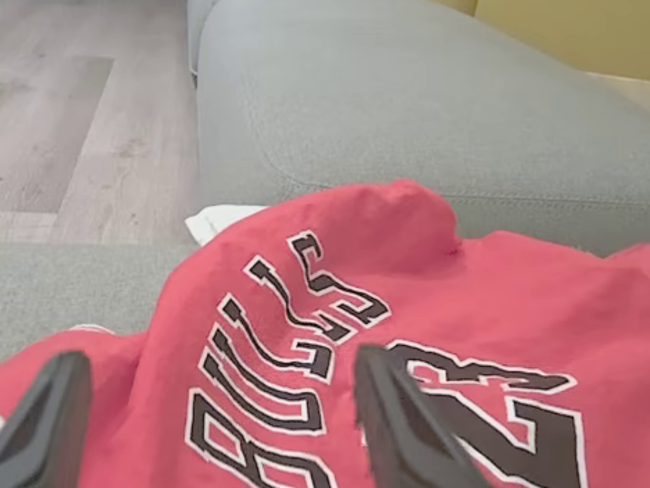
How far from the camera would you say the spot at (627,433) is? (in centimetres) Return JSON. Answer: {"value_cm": 27.1}
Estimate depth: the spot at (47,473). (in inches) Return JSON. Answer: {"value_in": 2.9}
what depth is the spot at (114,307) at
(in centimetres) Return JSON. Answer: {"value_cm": 32.9}
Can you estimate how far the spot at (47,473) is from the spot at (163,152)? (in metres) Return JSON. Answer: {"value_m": 1.534}
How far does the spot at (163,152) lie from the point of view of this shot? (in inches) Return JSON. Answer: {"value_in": 61.0}
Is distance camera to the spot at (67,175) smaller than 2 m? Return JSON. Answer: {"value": true}
